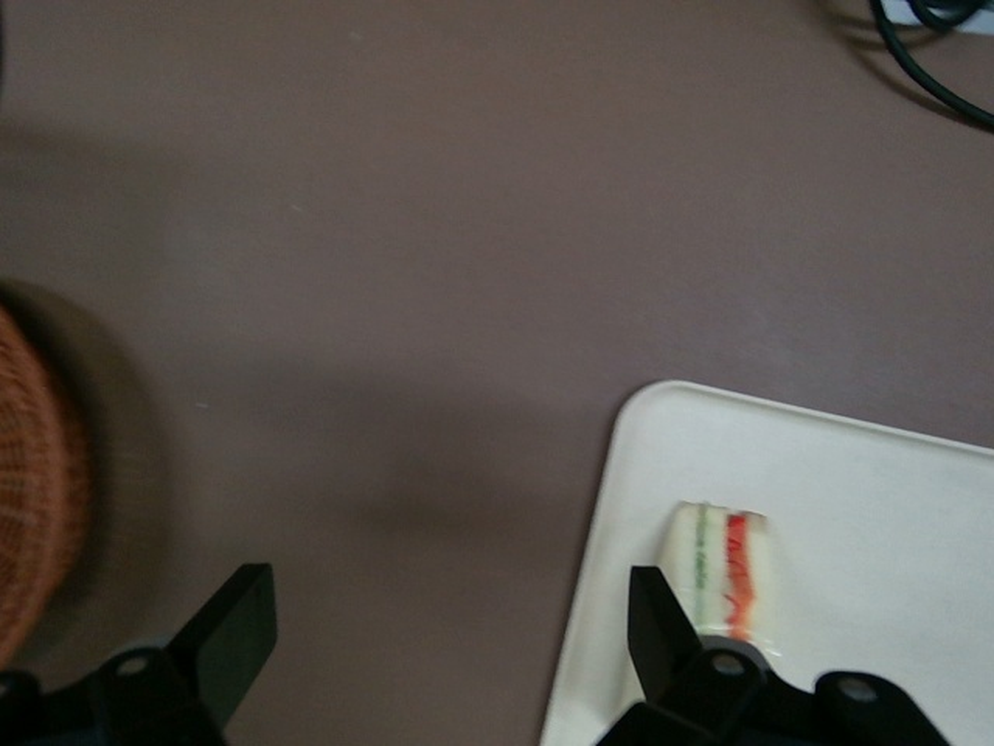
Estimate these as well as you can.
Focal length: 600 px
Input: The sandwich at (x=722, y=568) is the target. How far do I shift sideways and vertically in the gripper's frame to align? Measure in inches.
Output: Move 5.1 in to the right and 2.8 in down.
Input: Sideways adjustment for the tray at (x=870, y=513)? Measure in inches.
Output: Just about 8.7 in to the right.
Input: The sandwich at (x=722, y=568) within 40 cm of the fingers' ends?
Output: yes
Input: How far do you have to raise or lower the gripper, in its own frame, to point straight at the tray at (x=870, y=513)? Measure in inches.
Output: The TCP, moving up or down in the gripper's frame to center on the tray at (x=870, y=513), needs to go 2.0 in down.
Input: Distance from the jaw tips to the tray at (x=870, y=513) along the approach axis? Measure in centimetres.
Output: It's 16.6 cm.
